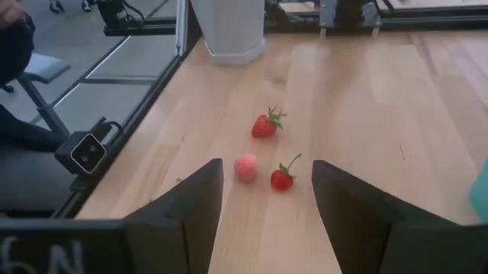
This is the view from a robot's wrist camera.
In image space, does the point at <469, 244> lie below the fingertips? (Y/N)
Y
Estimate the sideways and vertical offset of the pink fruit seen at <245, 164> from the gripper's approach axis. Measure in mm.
9 mm to the left; 83 mm down
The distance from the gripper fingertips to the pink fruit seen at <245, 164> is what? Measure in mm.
around 195 mm
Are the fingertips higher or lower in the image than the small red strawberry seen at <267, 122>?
lower
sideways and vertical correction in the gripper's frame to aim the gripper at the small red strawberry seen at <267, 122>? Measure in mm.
22 mm to the right; 50 mm down
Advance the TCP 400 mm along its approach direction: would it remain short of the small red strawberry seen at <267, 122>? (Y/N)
N
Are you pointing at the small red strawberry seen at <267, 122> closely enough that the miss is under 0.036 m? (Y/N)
N
